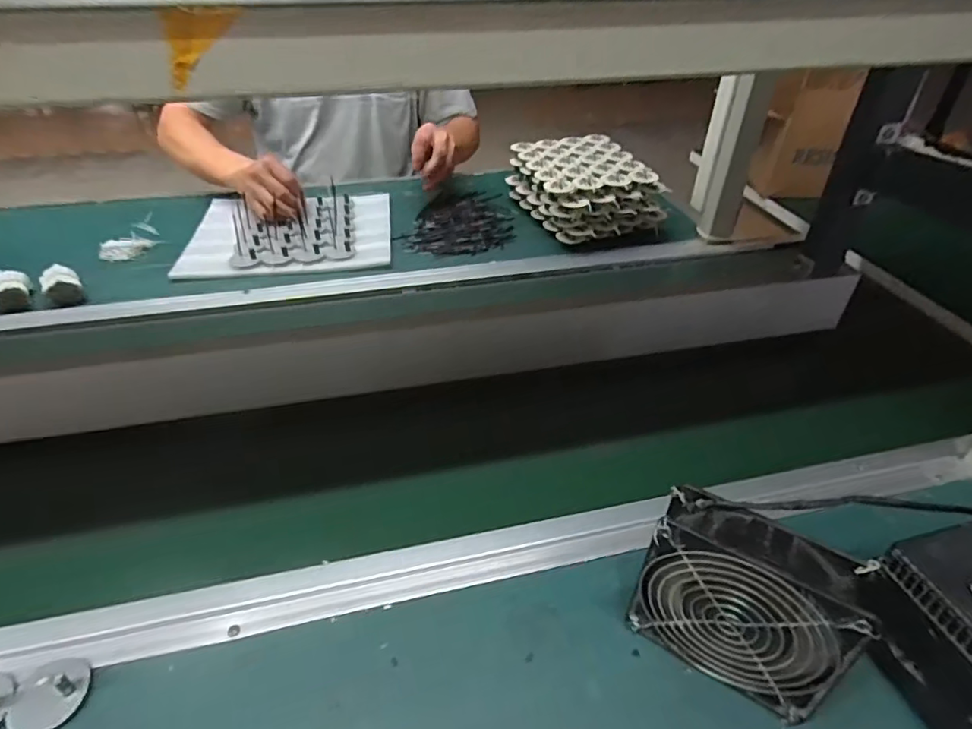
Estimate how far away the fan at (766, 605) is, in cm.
34.1
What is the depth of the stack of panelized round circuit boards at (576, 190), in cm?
90.3
